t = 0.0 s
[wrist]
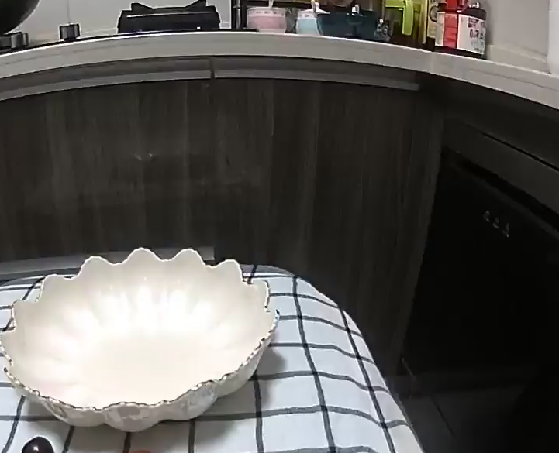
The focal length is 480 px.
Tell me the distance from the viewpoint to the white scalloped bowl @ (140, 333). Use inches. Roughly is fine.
21 inches.
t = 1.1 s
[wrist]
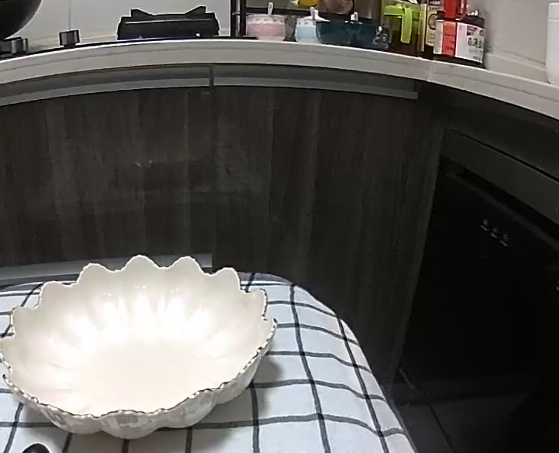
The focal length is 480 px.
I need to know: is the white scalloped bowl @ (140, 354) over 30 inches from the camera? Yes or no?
No.
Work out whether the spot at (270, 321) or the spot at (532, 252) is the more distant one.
The spot at (532, 252).
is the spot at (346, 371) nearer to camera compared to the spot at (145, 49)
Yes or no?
Yes.
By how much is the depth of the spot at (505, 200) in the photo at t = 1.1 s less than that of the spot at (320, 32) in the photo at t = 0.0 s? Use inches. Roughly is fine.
11 inches.
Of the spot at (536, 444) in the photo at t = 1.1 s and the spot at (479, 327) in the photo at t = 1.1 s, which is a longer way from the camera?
The spot at (479, 327) in the photo at t = 1.1 s.
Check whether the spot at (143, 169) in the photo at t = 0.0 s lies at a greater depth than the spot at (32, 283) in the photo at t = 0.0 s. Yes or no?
Yes.
